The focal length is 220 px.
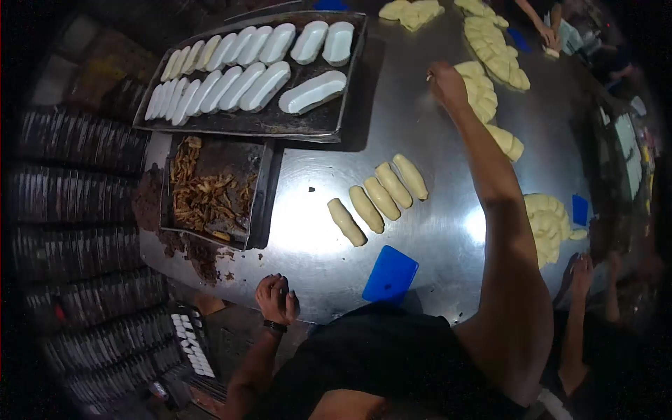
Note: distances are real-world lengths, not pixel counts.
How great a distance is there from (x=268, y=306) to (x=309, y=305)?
97 millimetres

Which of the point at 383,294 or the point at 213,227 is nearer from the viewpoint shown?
the point at 383,294

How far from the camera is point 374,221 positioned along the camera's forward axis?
44.9 centimetres

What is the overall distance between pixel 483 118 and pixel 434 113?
12.8cm

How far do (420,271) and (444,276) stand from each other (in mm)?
60

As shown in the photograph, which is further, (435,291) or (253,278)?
(253,278)

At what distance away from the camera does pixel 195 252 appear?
47.7 cm

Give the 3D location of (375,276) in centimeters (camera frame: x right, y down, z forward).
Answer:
(7.8, 15.4, 45.2)

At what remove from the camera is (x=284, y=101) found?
1.344 feet

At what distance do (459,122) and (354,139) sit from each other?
0.24 meters

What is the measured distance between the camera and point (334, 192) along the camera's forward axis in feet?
1.57

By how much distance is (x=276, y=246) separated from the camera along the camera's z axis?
491mm

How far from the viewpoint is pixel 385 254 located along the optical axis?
17.83 inches

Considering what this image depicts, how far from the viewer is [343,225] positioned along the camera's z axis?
1.479 ft

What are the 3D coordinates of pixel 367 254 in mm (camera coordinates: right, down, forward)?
(60, 105, 457)

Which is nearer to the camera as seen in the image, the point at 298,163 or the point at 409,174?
the point at 409,174

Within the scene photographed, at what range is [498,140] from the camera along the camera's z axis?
40.7 centimetres

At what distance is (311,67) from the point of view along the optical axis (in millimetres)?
448

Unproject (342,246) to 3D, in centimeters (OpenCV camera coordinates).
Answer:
(0.5, 8.8, 46.5)

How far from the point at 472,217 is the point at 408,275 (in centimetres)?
20.0

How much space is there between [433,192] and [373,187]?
0.450 feet
